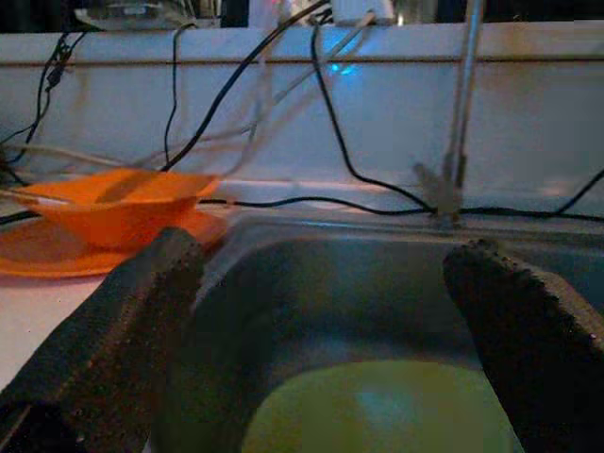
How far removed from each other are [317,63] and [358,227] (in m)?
0.194

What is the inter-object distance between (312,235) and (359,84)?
0.655ft

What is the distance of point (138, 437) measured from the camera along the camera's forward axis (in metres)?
0.066

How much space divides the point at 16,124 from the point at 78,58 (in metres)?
0.163

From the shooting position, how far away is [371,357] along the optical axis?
0.449m

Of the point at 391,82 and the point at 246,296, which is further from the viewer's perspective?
the point at 391,82

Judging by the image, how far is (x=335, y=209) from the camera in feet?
1.715

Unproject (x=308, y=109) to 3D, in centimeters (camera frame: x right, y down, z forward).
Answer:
(0.9, -14.4, 49.5)

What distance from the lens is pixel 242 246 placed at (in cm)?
40.8

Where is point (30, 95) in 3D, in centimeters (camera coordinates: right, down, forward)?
(-40.5, -18.5, 56.2)

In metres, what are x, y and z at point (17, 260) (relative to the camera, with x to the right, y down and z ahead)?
(-0.260, 0.038, 0.344)

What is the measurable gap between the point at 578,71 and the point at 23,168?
780mm

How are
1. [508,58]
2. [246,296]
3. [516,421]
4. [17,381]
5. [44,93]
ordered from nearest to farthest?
[17,381] < [516,421] < [246,296] < [508,58] < [44,93]

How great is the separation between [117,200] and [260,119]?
0.207 metres

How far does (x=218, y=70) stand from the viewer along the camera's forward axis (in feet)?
1.608

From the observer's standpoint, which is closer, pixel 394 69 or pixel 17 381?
pixel 17 381

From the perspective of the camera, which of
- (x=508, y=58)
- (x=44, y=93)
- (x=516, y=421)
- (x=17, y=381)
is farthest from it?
(x=44, y=93)

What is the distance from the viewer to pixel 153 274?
0.240 ft

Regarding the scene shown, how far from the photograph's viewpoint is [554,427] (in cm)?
6.6

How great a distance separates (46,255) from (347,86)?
15.08 inches

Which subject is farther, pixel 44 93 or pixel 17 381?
pixel 44 93

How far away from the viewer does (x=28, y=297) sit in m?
0.290

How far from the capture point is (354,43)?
1.476 ft
